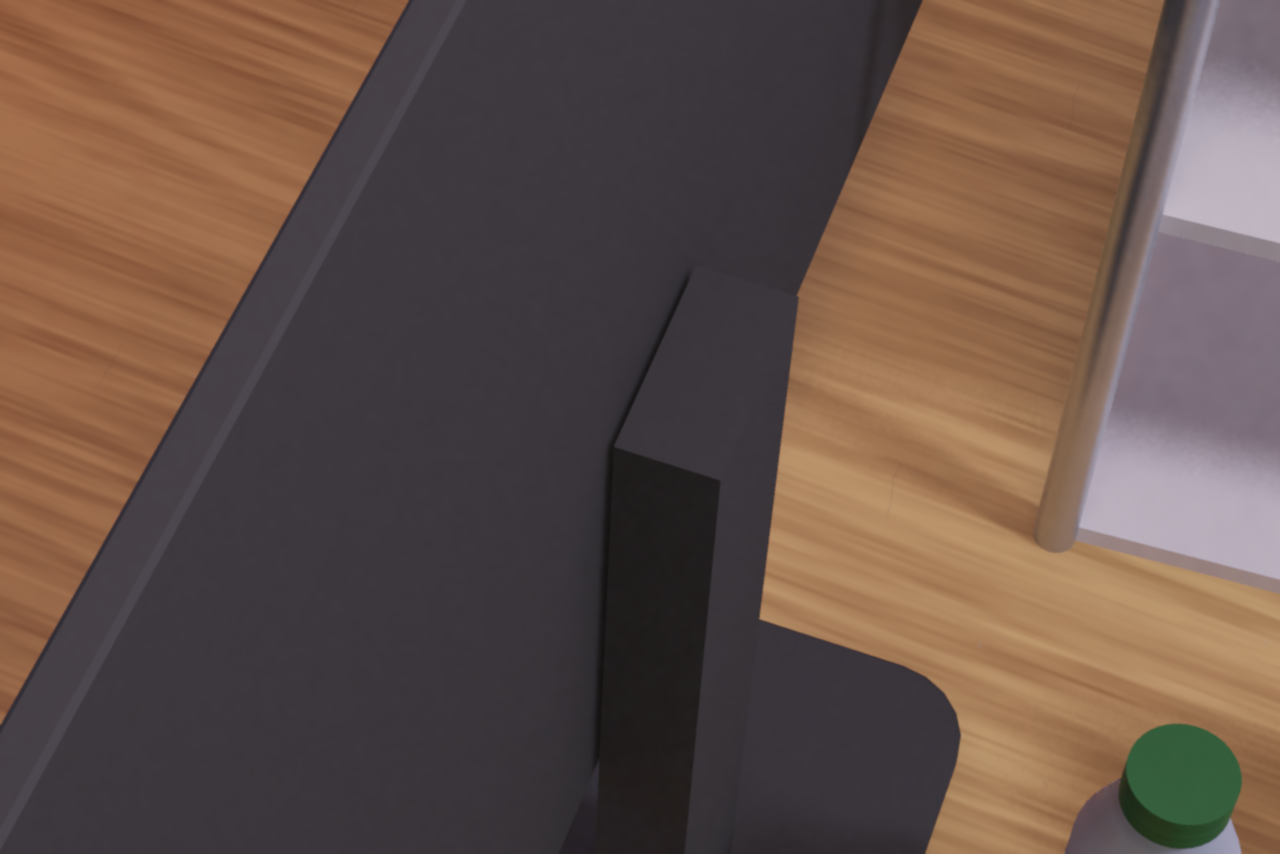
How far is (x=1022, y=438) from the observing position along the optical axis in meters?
1.03

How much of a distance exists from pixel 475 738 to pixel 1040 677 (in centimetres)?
37.5

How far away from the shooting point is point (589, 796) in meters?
0.94

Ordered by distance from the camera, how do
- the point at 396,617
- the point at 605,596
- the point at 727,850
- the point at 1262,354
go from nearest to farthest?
the point at 396,617 < the point at 605,596 < the point at 727,850 < the point at 1262,354

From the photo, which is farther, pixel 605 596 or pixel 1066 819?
pixel 1066 819

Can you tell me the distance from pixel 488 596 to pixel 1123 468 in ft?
1.48

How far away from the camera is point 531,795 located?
722mm

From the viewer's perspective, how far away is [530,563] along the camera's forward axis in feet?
2.09

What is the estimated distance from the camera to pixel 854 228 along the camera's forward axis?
1081 mm

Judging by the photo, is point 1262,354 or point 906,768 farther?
point 1262,354

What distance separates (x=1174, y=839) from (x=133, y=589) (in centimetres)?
45.4

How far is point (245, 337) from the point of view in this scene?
1.387ft

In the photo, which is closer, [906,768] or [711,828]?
[711,828]

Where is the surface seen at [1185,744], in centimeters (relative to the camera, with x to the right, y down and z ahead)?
(14.2, 8.3, 80.2)

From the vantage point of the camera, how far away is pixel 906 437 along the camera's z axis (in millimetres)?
1029

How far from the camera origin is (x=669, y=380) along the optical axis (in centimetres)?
69.1

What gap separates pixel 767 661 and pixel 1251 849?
6.26 inches

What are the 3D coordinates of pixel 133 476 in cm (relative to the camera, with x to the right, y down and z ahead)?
(-16.6, 1.6, 101.0)

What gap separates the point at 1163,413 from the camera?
1.03 meters

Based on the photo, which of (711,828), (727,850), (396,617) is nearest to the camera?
(396,617)

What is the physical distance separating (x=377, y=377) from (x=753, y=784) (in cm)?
48.1

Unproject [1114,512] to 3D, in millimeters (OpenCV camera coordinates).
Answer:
(155, 28, 1005)

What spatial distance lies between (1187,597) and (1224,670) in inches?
1.13
